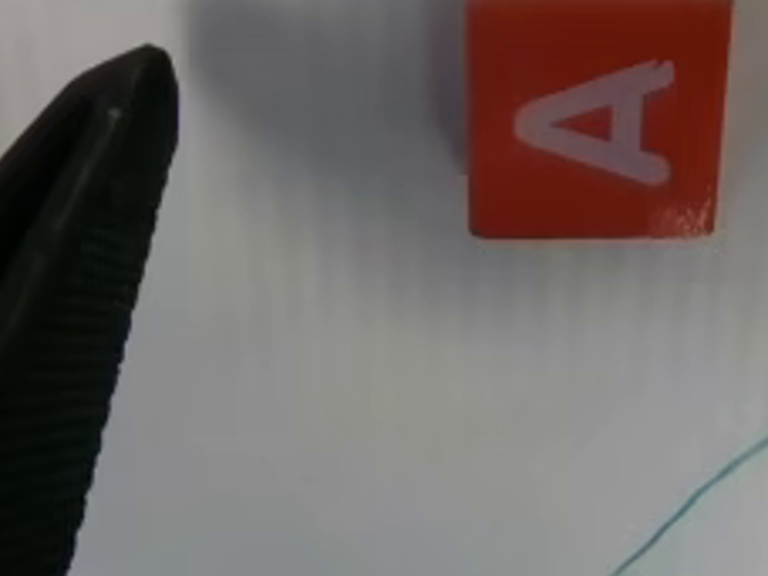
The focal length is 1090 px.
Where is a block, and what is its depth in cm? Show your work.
Pixel: (594, 106)
Opposite edges: (469, 101), (722, 101)
Apparent size = 722 - 469 = 253 px
Actual size ≈ 2.8 cm
Depth = focal length * actual size / apparent size = 1090 * 2.8 / 253 = 12.1 cm
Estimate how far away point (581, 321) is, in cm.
15.1
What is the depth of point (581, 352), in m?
0.153
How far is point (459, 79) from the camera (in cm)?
13.7
